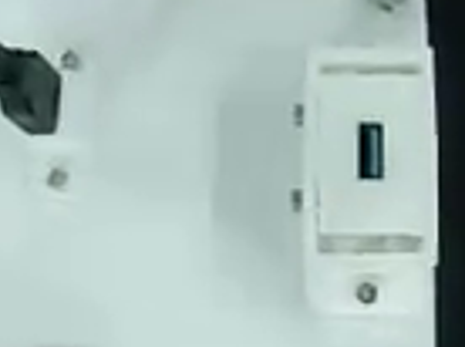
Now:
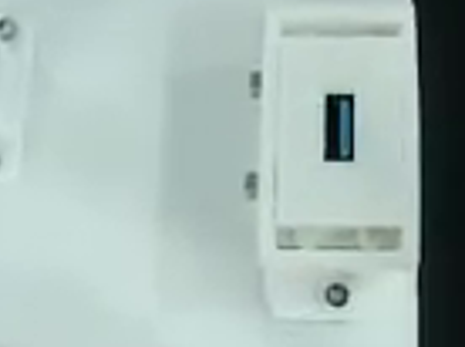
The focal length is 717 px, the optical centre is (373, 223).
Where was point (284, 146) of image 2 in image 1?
[324, 167]
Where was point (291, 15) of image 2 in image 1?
[329, 56]
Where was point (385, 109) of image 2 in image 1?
[408, 136]
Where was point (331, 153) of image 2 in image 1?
[364, 172]
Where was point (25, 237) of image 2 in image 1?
[90, 246]
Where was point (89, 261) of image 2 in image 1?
[149, 266]
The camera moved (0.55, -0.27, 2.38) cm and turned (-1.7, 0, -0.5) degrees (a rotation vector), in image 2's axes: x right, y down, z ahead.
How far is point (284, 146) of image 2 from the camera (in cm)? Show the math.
Same point in image 1: (324, 167)
Lens distortion: small
With the camera's turn undone = (324, 167) rotated by (1.7, 0, 0.5) degrees = (324, 145)
Disparity in x = 324 - 284 = 40 px
Pixels from centre = 324 - 373 = -49 px
Depth = (focal length * move right - pixels from centre * move ahead) / disparity = (717 * 0.55 - (-49) * 2.38) / 40 = (394.35 - (-116.62)) / 40 = 510.97 / 40 = 12.8 cm
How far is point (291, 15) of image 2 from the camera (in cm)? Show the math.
Same point in image 1: (329, 56)
Lens distortion: too large to triangulate
Estimated depth ≈ 12.6 cm
